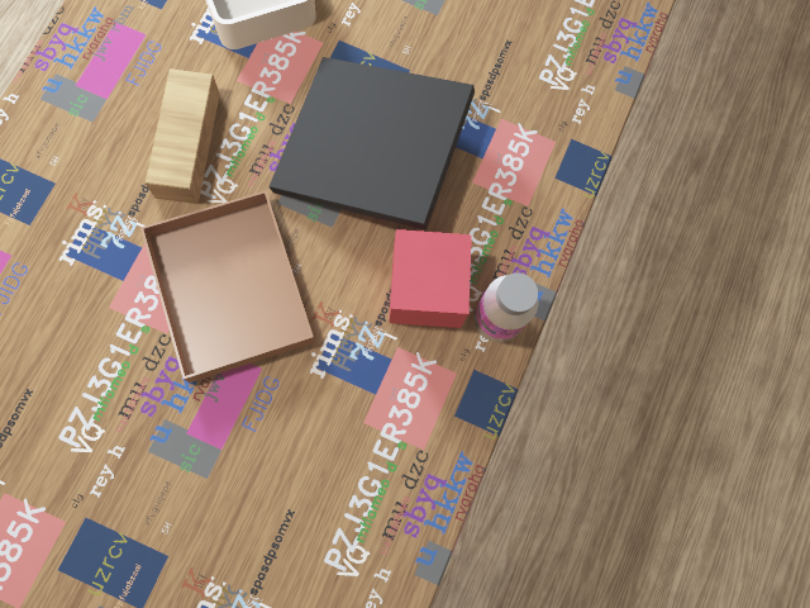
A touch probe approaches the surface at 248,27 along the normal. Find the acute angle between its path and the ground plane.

0 degrees

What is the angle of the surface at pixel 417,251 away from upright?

90 degrees

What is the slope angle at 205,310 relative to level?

0 degrees

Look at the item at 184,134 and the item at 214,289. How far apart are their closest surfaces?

1.5 cm

